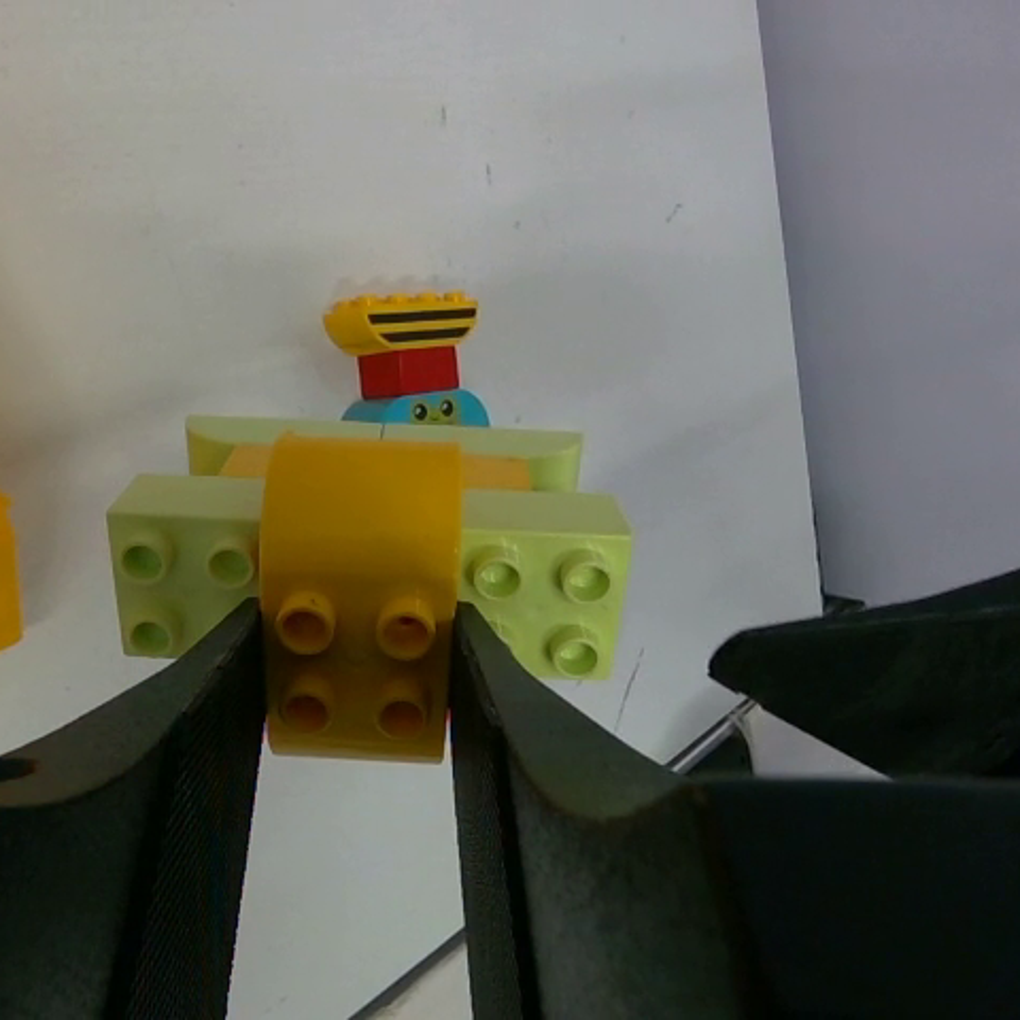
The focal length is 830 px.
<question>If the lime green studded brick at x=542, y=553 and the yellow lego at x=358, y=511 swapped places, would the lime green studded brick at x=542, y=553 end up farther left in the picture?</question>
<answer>yes</answer>
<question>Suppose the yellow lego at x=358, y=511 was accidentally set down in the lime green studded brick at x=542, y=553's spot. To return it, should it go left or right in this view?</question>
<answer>left</answer>
